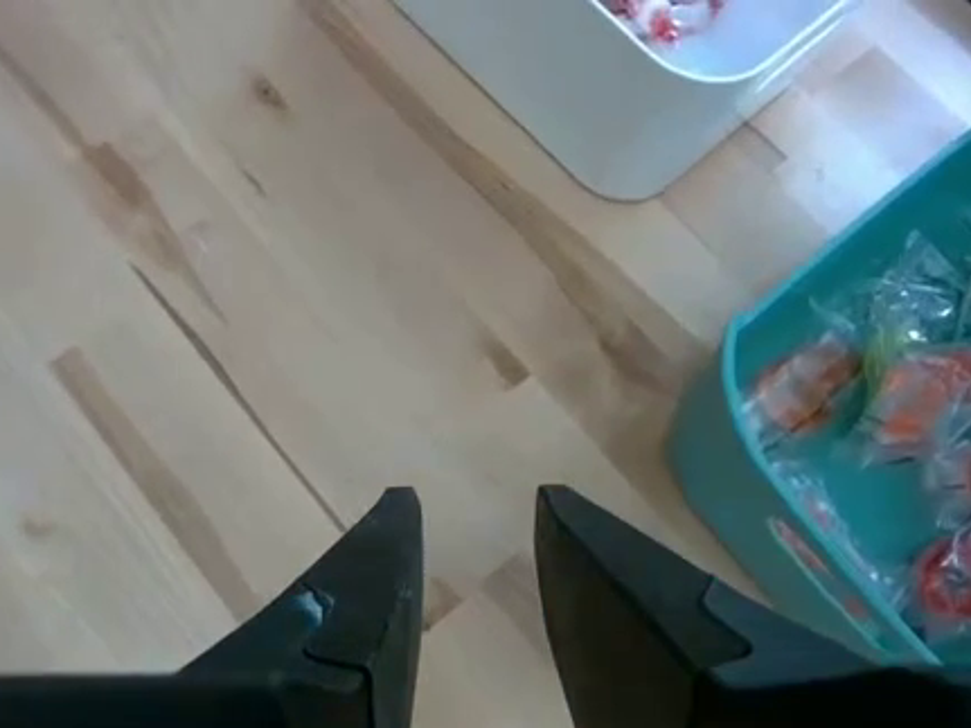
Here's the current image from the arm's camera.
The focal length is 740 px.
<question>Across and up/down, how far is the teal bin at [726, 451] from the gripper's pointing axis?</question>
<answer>Right 7.2 cm, down 2.8 cm</answer>
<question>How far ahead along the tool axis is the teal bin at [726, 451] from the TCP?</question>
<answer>Approx. 8.8 cm</answer>
